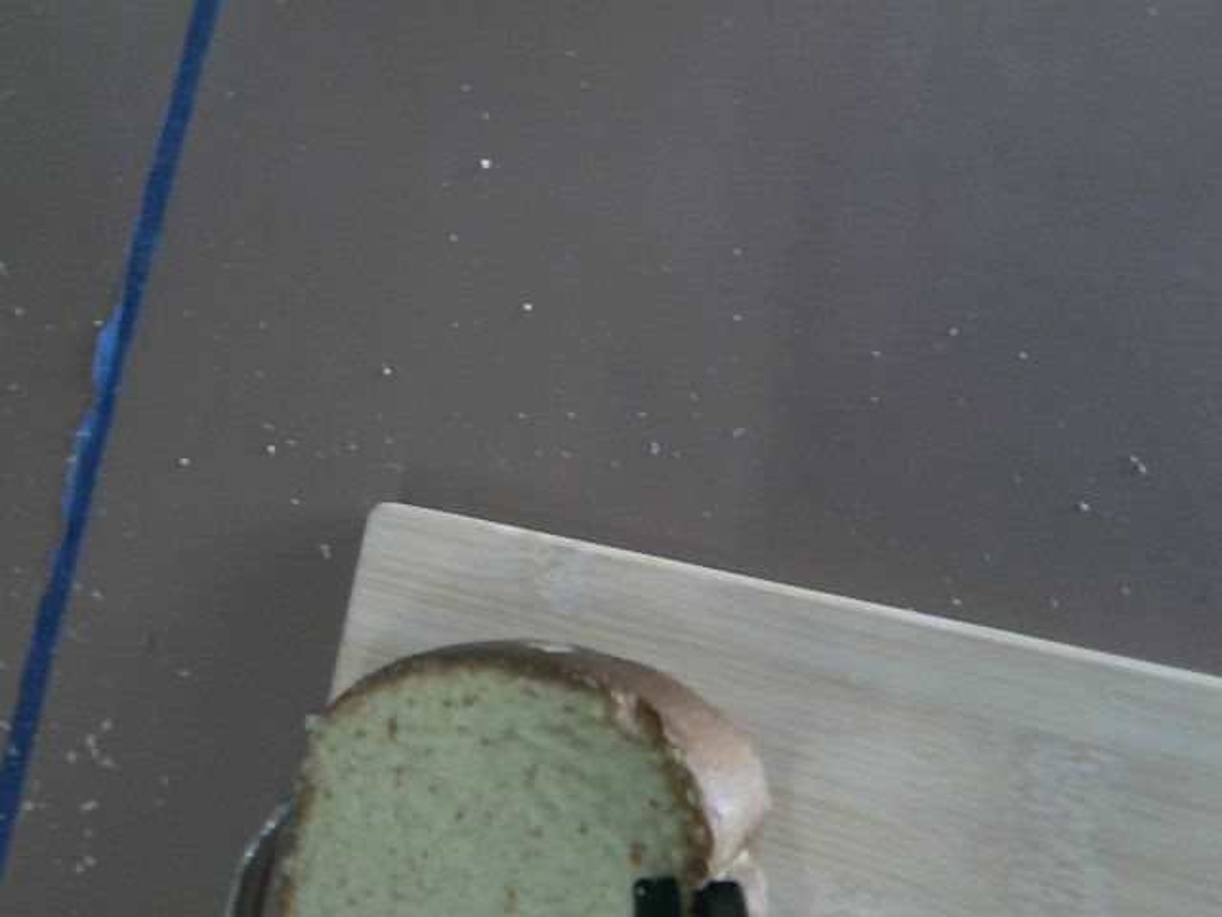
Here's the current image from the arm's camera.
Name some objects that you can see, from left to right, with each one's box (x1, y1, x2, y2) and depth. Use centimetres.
blue tape: [0, 0, 221, 879]; 27.5 cm
bread slice: [275, 642, 769, 917]; 16.2 cm
wooden cutting board: [334, 504, 1222, 917]; 18.1 cm

